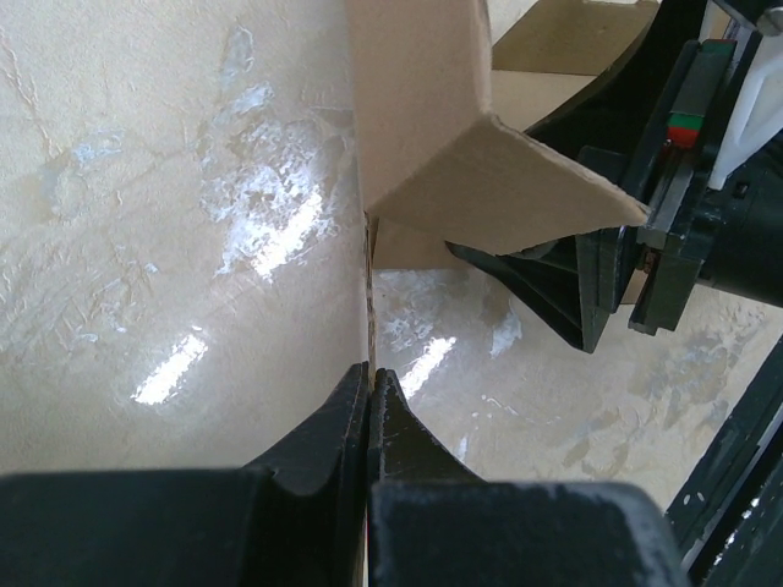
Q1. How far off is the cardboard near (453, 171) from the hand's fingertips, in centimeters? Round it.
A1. 8 cm.

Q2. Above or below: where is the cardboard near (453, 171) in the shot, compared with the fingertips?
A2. Above.

